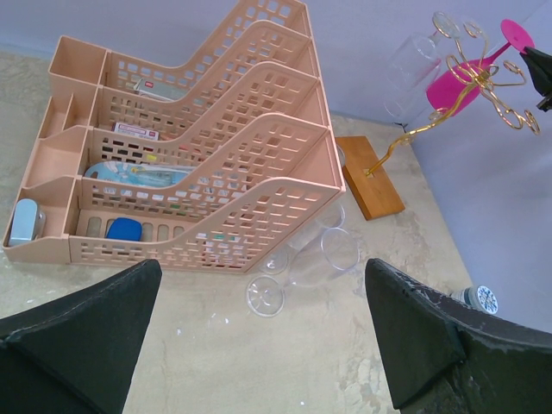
Say whether the arm needs to shift left or right to align with the basket at (255,137).
left
How far does the hand have to reach forward to get level with the basket at (255,137)? [centimeters] Leave out the unit.
23.4
